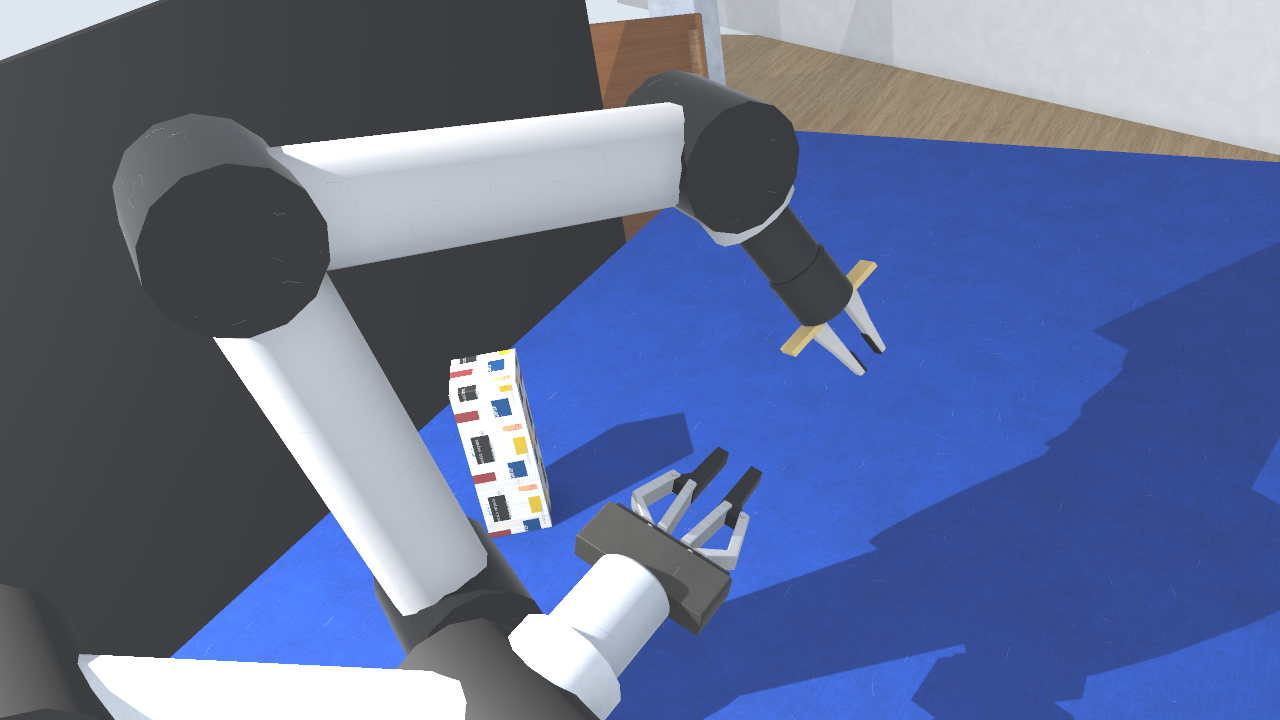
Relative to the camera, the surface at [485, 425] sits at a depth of 109.0 centimetres.
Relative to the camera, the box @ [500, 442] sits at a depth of 110.2 centimetres.
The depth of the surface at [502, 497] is 113.9 centimetres.
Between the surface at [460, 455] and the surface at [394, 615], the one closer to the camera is the surface at [394, 615].
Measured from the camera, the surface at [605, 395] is 136.3 centimetres away.
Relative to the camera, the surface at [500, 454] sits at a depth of 111.0 centimetres.
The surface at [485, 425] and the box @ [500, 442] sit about 2.6 centimetres from each other.
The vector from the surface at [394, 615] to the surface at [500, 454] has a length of 27.8 centimetres.
